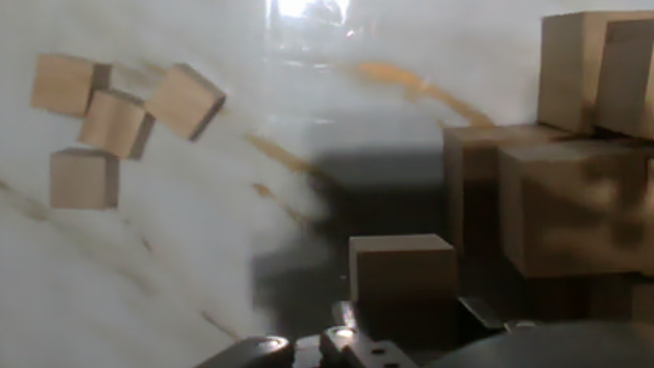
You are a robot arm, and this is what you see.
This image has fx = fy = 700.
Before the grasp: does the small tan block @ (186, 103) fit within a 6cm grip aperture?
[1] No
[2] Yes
2
